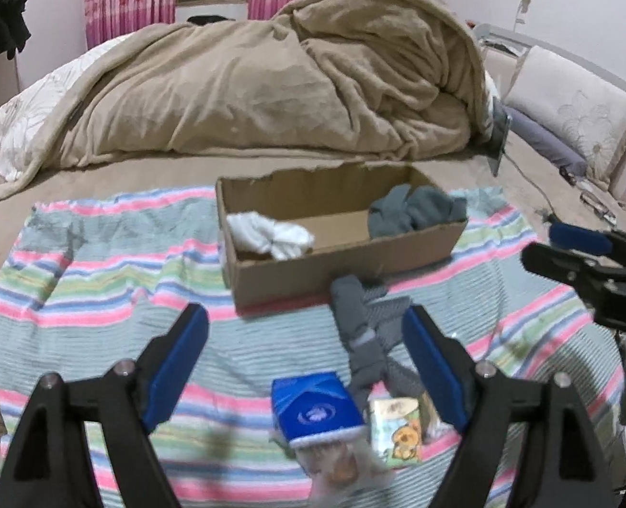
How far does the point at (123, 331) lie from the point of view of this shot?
Approximately 0.231 meters.
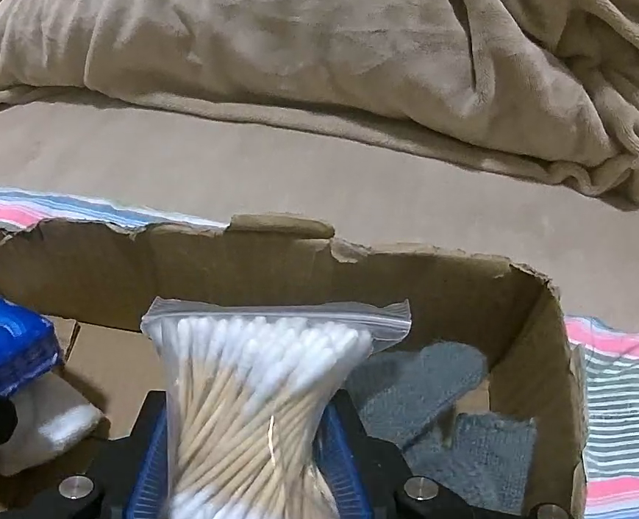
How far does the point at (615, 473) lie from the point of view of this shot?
Approximately 0.163 meters.
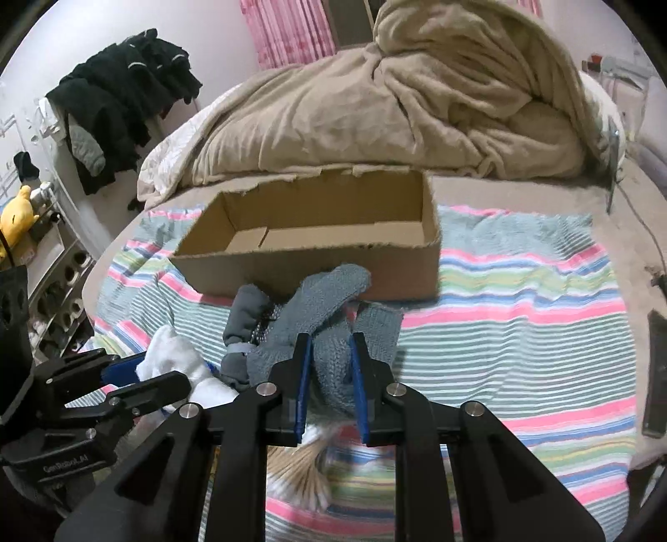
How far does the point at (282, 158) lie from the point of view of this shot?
Approximately 0.492 meters.
